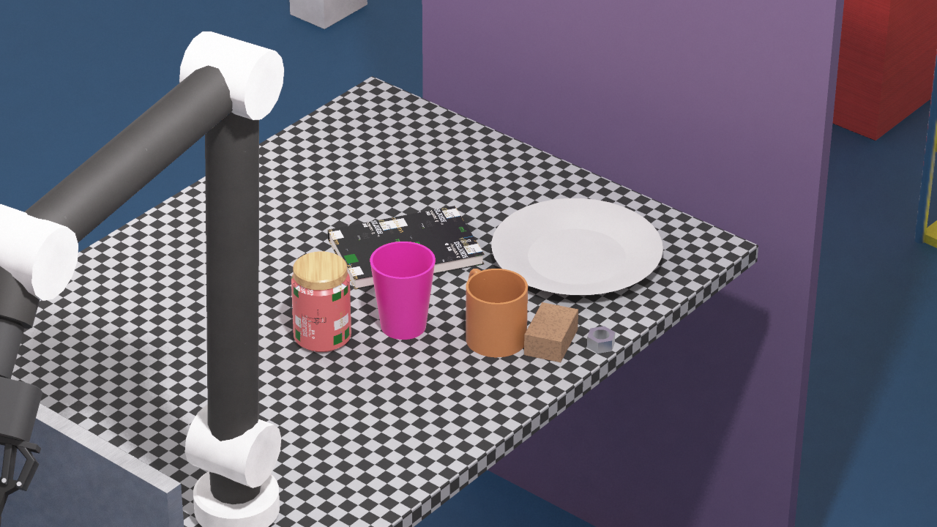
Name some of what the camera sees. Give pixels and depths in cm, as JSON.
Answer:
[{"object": "cup", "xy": [402, 288], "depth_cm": 337.4}, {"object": "jar", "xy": [320, 301], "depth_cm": 335.9}]

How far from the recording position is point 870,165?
203.51 inches

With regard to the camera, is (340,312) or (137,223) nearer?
(340,312)

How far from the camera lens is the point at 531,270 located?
3549mm

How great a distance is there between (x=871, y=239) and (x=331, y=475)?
1992 mm

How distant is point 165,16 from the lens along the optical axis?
5629mm

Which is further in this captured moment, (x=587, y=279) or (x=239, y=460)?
(x=587, y=279)

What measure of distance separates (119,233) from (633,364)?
86.2cm

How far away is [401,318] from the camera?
3.41 metres

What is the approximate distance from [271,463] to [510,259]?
0.58 metres

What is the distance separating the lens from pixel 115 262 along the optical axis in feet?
11.72

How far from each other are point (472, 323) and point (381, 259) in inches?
5.69

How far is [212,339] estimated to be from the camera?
3.00 m

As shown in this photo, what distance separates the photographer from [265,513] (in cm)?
311.3

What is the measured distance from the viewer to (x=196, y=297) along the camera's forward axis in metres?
3.51

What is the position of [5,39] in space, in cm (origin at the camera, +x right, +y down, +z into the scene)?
(-94.7, -45.7, 554.8)

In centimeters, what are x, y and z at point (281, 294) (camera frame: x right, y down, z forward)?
(-24.2, 4.0, 351.2)

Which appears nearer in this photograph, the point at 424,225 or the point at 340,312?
the point at 340,312
